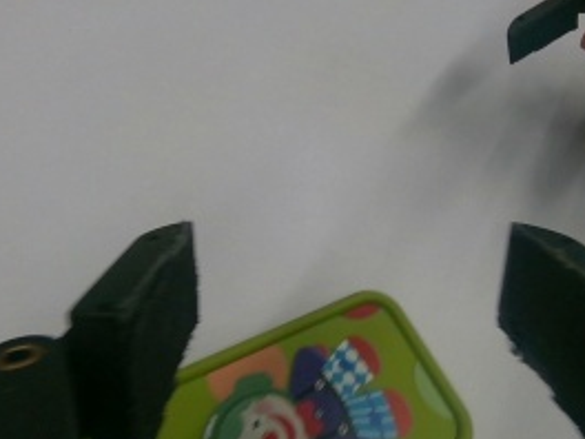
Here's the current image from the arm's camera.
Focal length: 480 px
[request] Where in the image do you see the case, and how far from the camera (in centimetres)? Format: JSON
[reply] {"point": [337, 400], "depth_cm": 18.2}
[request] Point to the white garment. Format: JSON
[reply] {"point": null}
